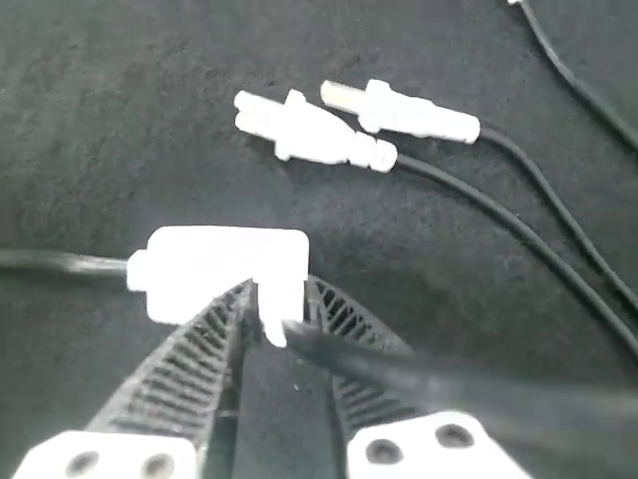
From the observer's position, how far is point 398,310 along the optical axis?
0.501 feet

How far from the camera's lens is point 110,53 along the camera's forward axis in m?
0.160

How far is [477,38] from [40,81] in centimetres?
15.4

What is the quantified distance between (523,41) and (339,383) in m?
0.134

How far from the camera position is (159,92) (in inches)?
6.27

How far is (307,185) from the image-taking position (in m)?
0.156

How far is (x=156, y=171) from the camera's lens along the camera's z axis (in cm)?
15.8

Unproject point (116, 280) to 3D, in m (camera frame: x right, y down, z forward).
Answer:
(-0.068, 0.016, 0.157)

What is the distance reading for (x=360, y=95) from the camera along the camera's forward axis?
0.144 m

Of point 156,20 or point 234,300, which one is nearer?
point 234,300

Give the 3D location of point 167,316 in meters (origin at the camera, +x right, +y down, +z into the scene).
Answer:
(-0.044, 0.025, 0.136)

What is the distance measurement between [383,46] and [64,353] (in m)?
0.153

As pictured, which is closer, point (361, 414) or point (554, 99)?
point (361, 414)

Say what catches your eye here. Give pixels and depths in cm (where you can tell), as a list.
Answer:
- black cable [449, 379]
- white socket block [220, 263]: 13.4 cm

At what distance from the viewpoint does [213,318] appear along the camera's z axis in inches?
4.36

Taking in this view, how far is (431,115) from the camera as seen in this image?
0.146 metres

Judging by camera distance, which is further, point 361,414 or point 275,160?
point 275,160

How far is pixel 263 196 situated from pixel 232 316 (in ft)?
0.182
